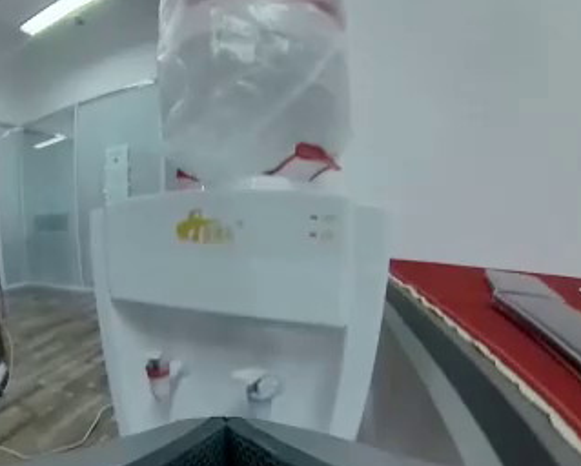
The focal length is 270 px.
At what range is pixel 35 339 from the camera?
4.177 feet

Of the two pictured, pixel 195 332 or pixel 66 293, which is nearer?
pixel 195 332

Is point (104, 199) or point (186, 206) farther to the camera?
point (104, 199)

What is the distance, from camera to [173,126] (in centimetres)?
27.5

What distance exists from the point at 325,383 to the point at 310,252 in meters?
0.129

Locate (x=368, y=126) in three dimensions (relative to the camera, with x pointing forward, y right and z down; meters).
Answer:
(0.507, 0.146, -0.195)

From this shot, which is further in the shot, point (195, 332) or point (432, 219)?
point (432, 219)

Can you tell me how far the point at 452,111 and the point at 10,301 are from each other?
139.82 inches

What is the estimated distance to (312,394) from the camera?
0.243 metres

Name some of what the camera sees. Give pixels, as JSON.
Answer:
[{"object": "clear plastic bottle", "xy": [254, 37]}]

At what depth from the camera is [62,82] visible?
2.278 m

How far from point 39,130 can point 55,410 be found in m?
3.305

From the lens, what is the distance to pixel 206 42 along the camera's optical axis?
23.7 cm

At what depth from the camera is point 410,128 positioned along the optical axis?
0.499m

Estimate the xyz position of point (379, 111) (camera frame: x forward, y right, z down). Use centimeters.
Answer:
(50.3, 16.7, -22.2)

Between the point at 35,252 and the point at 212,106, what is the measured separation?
12.720 feet

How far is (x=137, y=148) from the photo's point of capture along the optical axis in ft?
7.794

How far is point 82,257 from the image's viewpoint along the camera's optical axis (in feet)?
8.242
